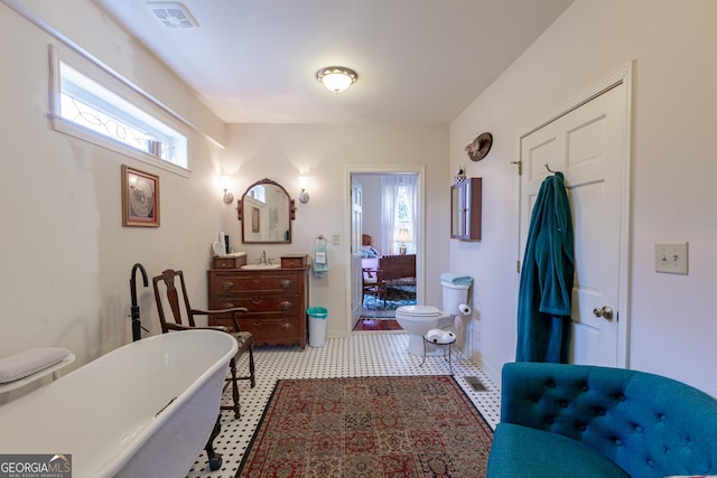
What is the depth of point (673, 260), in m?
1.116
